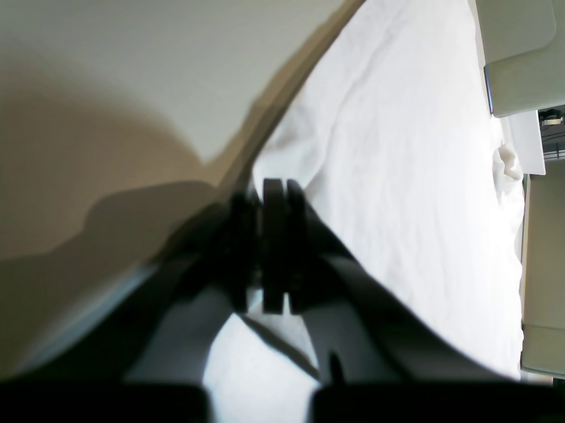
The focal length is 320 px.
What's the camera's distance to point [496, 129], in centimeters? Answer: around 52.3 cm
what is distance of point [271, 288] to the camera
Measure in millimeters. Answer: around 98 mm
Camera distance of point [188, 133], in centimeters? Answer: around 10.2 cm
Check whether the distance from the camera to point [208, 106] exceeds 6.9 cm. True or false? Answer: true
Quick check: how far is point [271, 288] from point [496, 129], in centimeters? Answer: around 56.6 cm
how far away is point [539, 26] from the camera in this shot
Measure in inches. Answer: around 19.3 in
